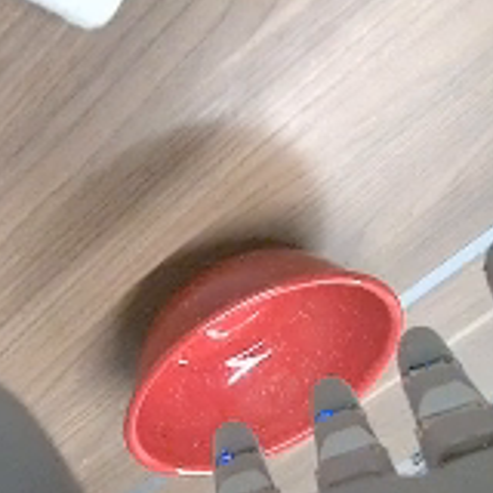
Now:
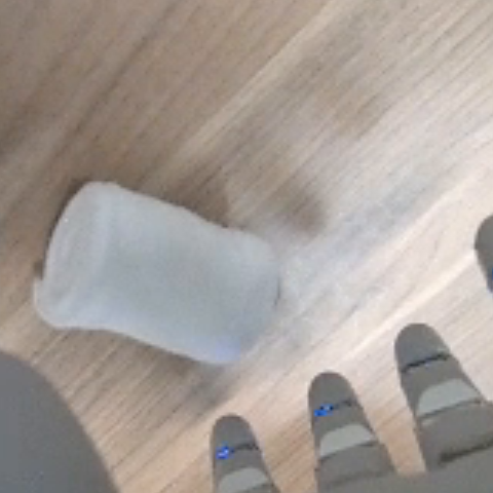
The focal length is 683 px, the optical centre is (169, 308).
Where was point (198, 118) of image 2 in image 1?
out of view
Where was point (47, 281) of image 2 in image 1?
out of view
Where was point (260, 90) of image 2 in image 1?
out of view
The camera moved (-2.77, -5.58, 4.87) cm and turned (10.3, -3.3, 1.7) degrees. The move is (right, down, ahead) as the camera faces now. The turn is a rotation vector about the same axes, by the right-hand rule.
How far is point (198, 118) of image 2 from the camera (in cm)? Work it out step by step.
Match in image 1: out of view, so can't triangulate
Estimated depth ≈ 17.0 cm
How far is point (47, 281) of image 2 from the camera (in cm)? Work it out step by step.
Match in image 1: out of view, so can't triangulate
Estimated depth ≈ 16.7 cm
